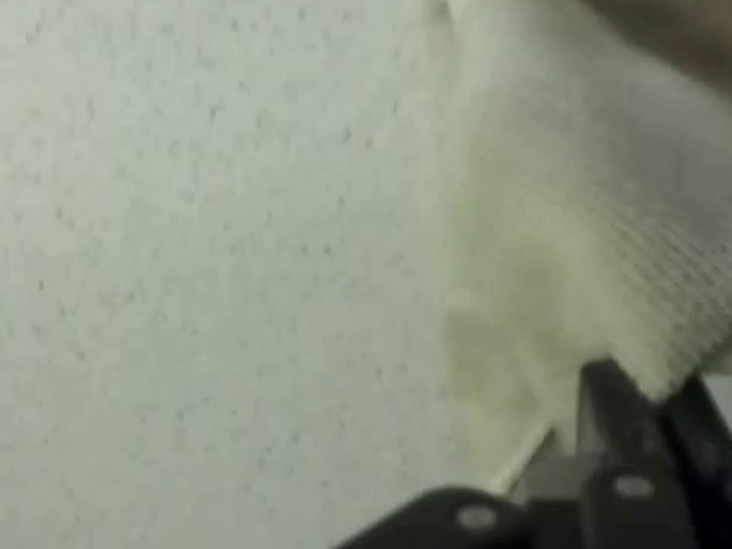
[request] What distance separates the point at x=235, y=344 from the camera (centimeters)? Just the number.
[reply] 38.4
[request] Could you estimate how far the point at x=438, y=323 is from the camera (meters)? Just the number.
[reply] 0.354
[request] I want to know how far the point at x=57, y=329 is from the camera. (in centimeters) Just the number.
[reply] 40.4
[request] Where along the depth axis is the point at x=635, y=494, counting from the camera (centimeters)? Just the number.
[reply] 12.5
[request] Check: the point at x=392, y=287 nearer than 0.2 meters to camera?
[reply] no
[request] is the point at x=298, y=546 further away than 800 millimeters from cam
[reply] no
